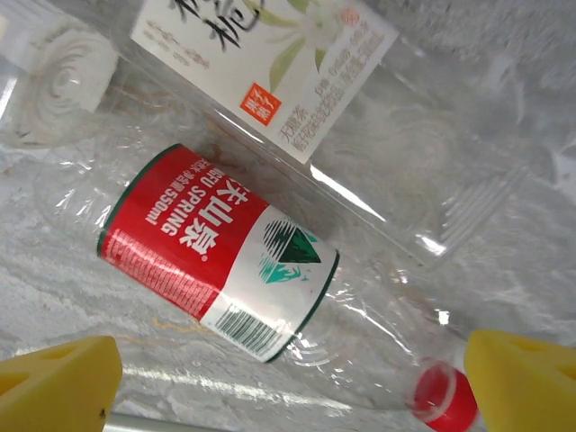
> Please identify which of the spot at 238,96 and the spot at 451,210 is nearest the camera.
the spot at 238,96
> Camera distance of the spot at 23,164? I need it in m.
around 0.200 m
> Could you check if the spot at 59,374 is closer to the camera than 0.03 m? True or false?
false
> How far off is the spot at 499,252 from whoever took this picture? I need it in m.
around 0.188 m
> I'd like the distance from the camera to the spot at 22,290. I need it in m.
around 0.228 m
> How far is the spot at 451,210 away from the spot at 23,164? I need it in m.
around 0.240 m
